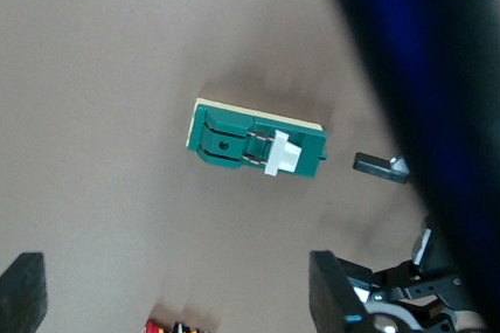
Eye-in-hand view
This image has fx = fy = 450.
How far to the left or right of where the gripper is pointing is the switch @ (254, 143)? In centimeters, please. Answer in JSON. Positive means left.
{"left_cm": -5.4}
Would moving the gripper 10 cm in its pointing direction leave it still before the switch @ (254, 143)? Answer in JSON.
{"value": true}
